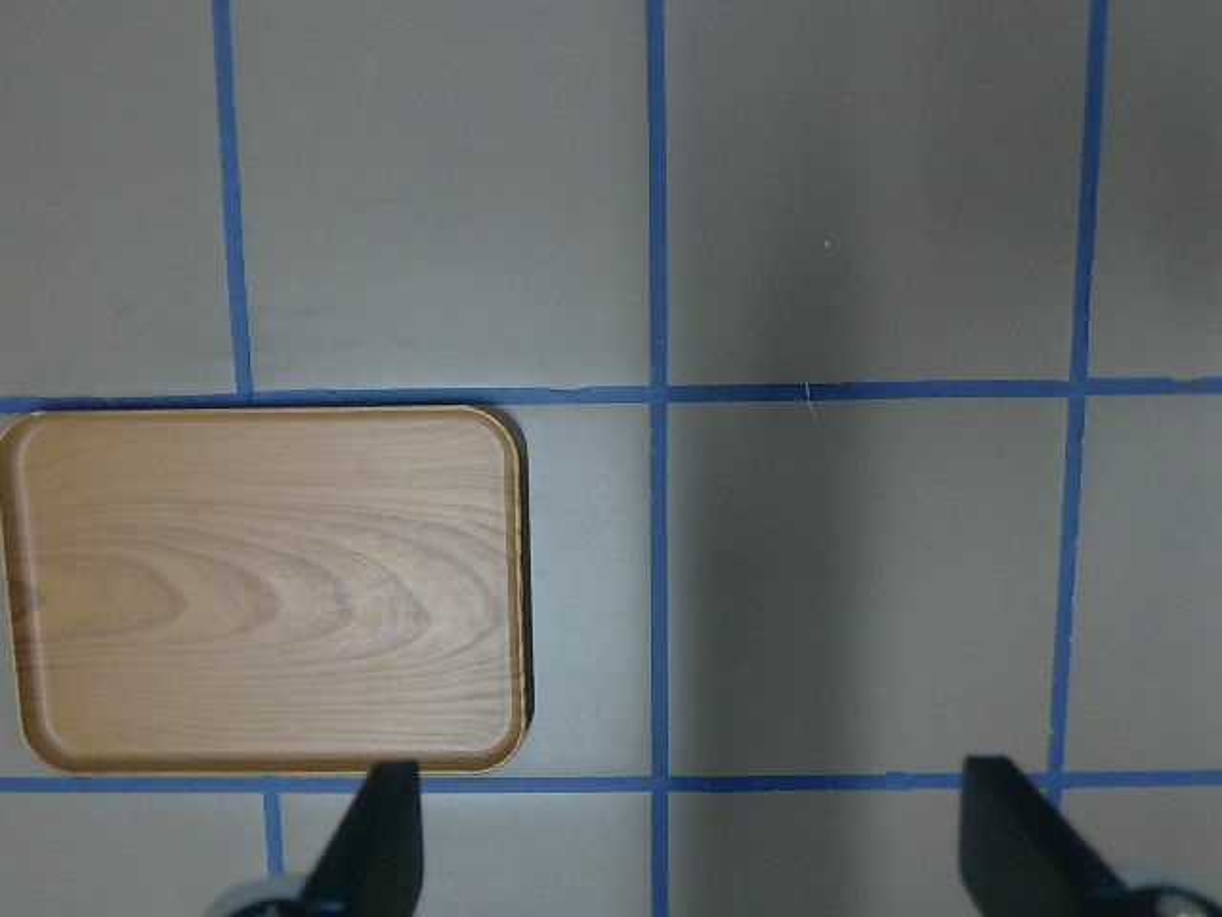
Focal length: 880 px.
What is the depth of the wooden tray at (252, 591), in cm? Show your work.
Physical span ~ 22.3 cm
Edges: (262, 411), (266, 770)
Span in the image = sqrt((266 - 262)**2 + (770 - 411)**2) = 359 px
Distance = focal length * physical span / span in the image = 880 * 22.3 / 359 = 54.7 cm
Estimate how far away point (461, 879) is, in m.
0.56
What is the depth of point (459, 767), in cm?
54.5
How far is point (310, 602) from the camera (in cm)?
53.4
